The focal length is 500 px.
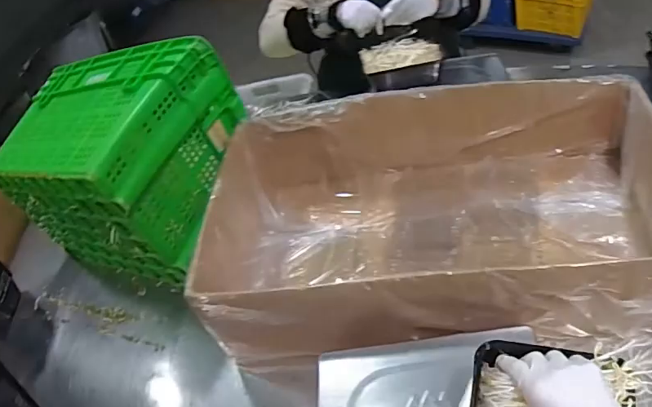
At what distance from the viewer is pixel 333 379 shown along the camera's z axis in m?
0.637

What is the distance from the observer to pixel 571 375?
0.386 metres

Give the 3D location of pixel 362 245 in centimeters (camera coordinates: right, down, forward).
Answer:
(6.5, 7.5, 89.3)

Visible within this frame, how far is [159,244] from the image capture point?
2.848 feet

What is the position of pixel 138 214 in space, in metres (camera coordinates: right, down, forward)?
(-0.319, 0.005, 0.811)

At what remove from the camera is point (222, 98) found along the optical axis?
36.15 inches

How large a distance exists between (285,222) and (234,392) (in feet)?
1.165

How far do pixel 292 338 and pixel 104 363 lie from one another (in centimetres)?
47.0

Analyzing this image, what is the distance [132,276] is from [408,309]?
0.682 metres

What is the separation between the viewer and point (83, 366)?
931 millimetres

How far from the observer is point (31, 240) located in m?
1.258

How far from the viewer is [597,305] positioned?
0.620 m

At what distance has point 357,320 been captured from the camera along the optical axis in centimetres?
65.9

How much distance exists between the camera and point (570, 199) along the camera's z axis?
838mm

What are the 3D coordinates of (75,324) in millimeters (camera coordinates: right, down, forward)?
(-579, 230, 1013)
